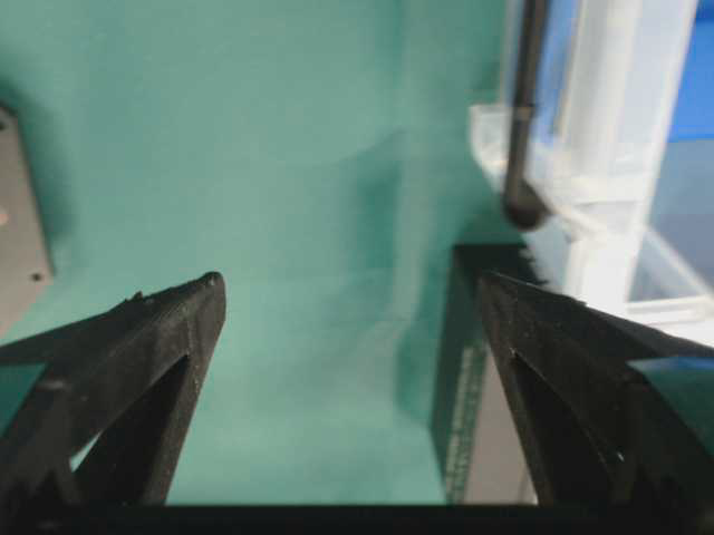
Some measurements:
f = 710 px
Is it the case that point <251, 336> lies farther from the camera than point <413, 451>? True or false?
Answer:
false
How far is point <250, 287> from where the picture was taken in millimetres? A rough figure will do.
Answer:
About 395 millimetres.
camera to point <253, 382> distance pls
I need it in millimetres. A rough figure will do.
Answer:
I'd say 430 millimetres.
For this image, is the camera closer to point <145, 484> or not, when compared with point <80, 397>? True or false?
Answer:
false
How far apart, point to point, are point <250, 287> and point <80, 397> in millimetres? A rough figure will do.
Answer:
~296 millimetres
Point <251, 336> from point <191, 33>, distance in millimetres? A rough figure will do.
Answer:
That's roughly 173 millimetres.
